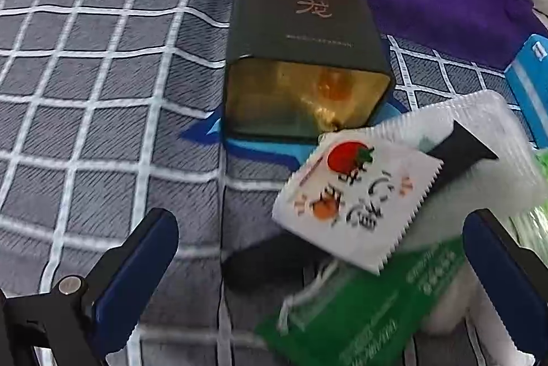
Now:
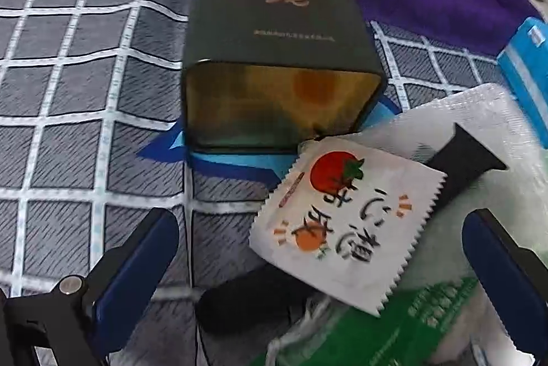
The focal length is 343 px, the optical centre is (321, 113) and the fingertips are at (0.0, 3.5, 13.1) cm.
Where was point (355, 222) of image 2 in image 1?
[364, 197]
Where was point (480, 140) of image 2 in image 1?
[476, 135]
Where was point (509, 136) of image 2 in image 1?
[501, 133]
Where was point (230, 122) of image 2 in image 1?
[261, 114]
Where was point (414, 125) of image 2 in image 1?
[418, 121]
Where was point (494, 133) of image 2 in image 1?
[489, 130]
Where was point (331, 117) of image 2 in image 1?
[348, 113]
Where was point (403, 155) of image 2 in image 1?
[408, 145]
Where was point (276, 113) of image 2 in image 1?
[301, 108]
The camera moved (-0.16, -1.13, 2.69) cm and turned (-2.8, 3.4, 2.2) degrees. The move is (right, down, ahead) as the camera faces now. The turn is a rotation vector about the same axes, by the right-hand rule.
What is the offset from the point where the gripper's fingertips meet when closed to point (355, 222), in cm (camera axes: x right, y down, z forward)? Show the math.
Match in image 1: (364, 197)
Lens distortion: small
Corrected for the turn = (364, 197) rotated by (2.8, -3.4, -2.2) degrees = (346, 178)
Disparity in y = 178 - 222 = -44 px
Pixels from centre = 178 - 113 = 65 px
Depth = (focal length × move down - pixels from centre × move ahead) / disparity = (343 × (-1.13) - 65 × 2.69) / (-44) = (-387.59 - 174.85) / (-44) = -562.44 / (-44) = 12.8 cm
Right of the camera = (x - centre x) × depth / focal length = (355 - 321) × 12.8 / 343 = 1.3 cm
Down from the camera = (y - centre y) × depth / focal length = (222 - 113) × 12.8 / 343 = 4.1 cm
From the fingertips = (right, down, depth) - fingertips = (1.3, 4.1, 12.8) - (0.0, 3.5, 13.1) = (1.3, 0.6, -0.3) cm
Would the fingertips close on that exact spot? yes
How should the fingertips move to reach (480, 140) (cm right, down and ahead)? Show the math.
Match in image 1: (476, 135)
Lens distortion: large, but it mostly cancels out here
Corrected for the turn = (476, 135) rotated by (2.8, -3.4, -2.2) degrees = (452, 112)
Disparity in x = 452 - 480 = -28 px
Pixels from centre = 452 - 321 = 131 px
Depth = (focal length × move right - pixels from centre × move ahead) / disparity = (343 × (-0.16) - 131 × 2.69) / (-28) = (-54.88 - 352.39) / (-28) = -407.27 / (-28) = 14.5 cm
Right of the camera ≈ 7.3 cm
Down from the camera ≈ 1.2 cm
From the fingertips = (right, down, depth) - fingertips = (7.3, 1.2, 14.5) - (0.0, 3.5, 13.1) = (7.3, -2.3, 1.4) cm
Would the fingertips close on that exact spot? no
